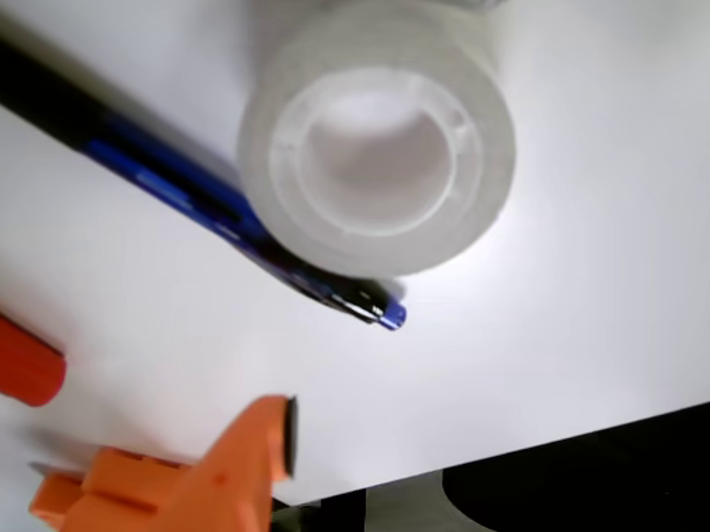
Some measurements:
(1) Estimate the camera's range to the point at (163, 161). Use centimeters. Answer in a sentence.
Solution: The camera is 9.8 centimeters from the point at (163, 161).
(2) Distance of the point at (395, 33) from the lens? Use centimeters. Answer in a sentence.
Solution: The camera is 6.5 centimeters from the point at (395, 33).
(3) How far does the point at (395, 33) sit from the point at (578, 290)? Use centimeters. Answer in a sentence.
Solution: My estimate is 8.2 centimeters.
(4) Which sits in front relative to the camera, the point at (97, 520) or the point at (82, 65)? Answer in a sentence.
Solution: The point at (82, 65) is the nearer one.
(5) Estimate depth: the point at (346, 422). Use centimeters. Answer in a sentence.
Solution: I'd say 16.8 centimeters.
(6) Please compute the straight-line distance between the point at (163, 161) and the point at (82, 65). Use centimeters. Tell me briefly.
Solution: roughly 2.2 centimeters
